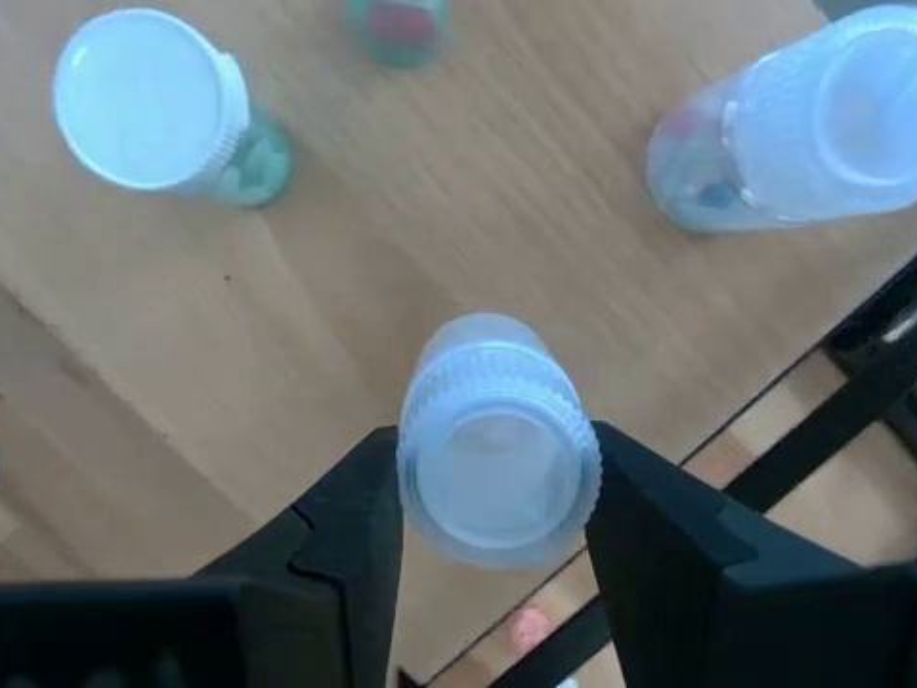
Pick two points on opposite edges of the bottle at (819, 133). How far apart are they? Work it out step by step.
Physical size ~ 3.1 cm
Endpoints: (778, 50), (860, 214)
Apparent size = sqrt((860 - 778)**2 + (214 - 50)**2) = 183 px
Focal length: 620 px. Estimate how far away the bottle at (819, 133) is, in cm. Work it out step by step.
Distance = focal length * physical size / apparent size = 620 * 3.1 / 183 = 10.5 cm
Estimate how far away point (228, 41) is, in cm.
14.9
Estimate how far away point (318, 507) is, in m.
0.07
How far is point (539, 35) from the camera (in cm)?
15.4
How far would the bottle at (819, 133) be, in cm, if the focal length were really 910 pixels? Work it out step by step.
Distance = focal length * physical size / apparent size = 910 * 3.1 / 183 = 15.4 cm
